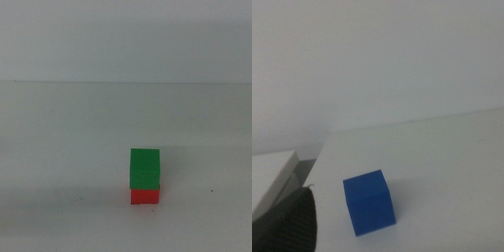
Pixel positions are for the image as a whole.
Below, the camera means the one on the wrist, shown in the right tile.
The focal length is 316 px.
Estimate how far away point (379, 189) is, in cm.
36.4
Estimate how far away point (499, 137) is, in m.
0.530
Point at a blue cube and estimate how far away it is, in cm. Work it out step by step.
Pixel: (368, 201)
Opposite edges: (361, 175), (377, 229)
Size in pixels = sqrt((377 - 361)^2 + (229 - 175)^2) = 56 px
True size: about 6.7 cm
Depth = focal length * true size / size in pixels = 316 * 6.7 / 56 = 37.8 cm
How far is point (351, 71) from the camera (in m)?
0.605
